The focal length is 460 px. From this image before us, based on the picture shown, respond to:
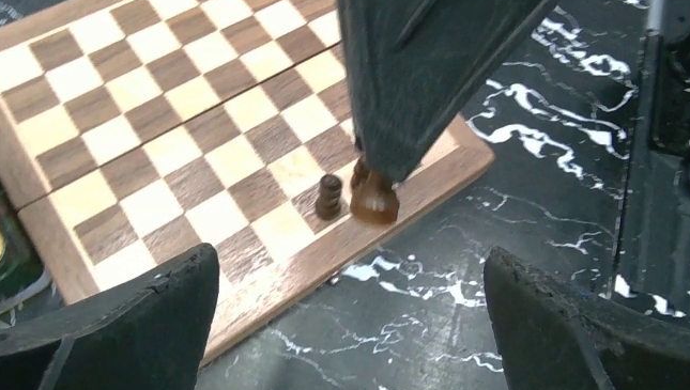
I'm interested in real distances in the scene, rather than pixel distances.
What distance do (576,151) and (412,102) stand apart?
1.004 feet

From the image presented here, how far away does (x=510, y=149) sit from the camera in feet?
1.207

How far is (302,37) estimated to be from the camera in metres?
0.360

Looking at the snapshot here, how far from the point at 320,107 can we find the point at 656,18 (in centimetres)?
35.0

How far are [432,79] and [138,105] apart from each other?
27.0 cm

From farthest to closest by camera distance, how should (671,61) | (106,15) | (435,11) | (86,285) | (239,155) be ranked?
(671,61) → (106,15) → (239,155) → (86,285) → (435,11)

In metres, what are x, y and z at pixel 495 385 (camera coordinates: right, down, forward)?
(0.100, 0.126, 0.300)

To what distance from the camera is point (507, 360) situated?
0.123 meters

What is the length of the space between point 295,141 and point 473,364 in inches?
7.63

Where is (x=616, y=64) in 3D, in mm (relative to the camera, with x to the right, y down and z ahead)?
(246, -118, 410)

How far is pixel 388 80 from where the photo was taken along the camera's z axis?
11.8cm

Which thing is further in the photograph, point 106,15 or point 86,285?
point 106,15

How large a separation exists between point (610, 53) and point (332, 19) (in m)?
0.257

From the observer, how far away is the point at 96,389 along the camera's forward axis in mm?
80

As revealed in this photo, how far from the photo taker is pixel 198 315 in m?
0.130

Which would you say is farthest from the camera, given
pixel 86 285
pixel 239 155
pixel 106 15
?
pixel 106 15

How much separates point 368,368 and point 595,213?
212mm

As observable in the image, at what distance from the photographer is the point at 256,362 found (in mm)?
294

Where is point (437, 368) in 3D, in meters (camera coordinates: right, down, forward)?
(0.061, 0.114, 0.301)

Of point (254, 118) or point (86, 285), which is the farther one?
point (254, 118)

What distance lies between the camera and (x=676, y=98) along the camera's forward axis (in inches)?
15.41

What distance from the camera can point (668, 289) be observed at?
13.18 inches

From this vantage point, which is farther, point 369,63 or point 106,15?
point 106,15
